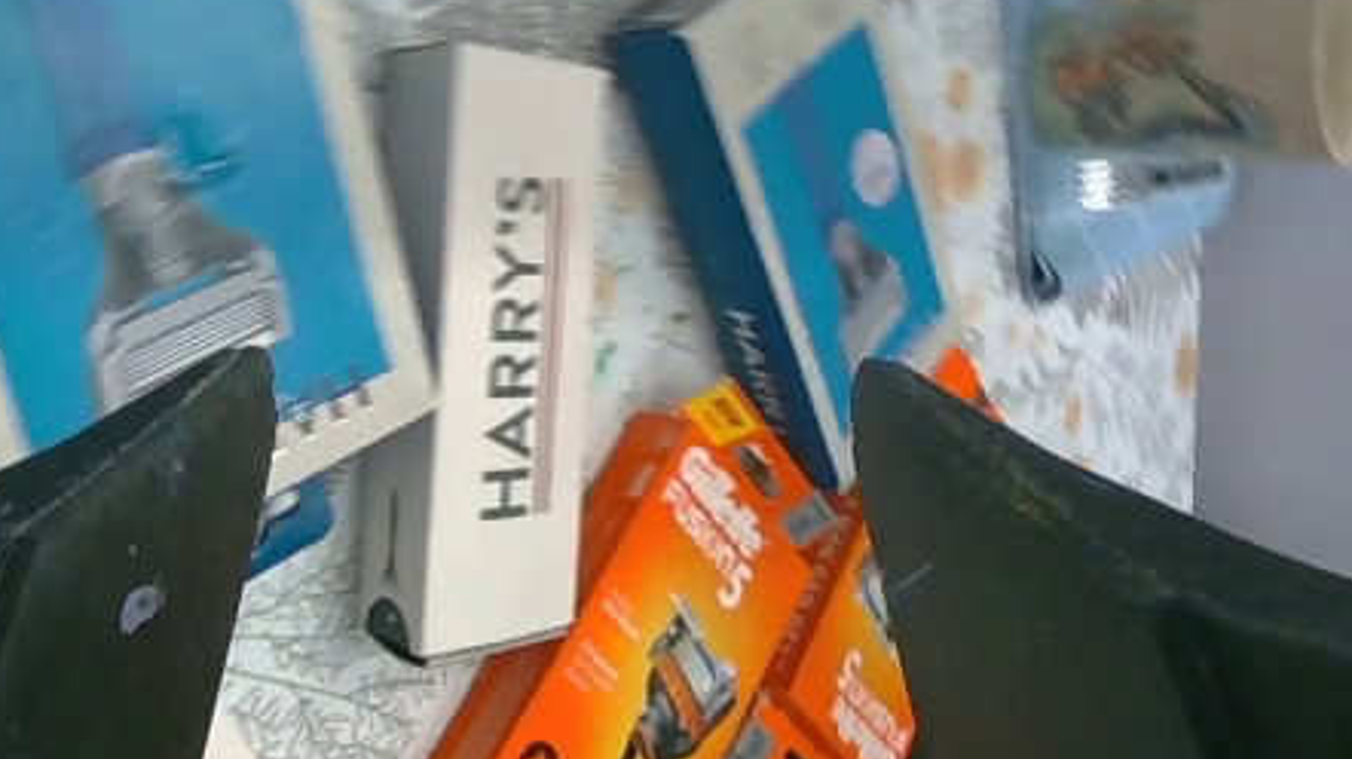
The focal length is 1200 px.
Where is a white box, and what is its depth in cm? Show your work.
Pixel: (494, 136)
Opposite edges: (462, 653), (498, 51)
Size in pixels = sqrt((498 - 462)^2 + (653 - 51)^2) = 603 px
Real size ≈ 16.4 cm
Depth = focal length * real size / size in pixels = 1200 * 16.4 / 603 = 32.6 cm
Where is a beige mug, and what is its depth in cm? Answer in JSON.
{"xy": [1261, 59], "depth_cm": 52.3}
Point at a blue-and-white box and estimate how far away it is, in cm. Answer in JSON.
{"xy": [754, 71], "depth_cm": 40.1}
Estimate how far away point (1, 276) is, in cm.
23.9
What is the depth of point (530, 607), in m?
0.34
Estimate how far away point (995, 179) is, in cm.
59.7
